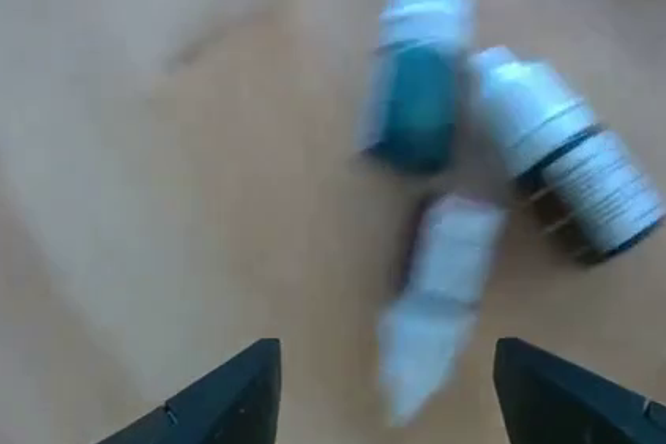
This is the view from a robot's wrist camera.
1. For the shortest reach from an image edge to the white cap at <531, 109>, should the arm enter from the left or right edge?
right
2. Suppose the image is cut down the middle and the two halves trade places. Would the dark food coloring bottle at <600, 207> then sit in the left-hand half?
yes
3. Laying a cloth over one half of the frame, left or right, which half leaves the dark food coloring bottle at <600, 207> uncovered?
left
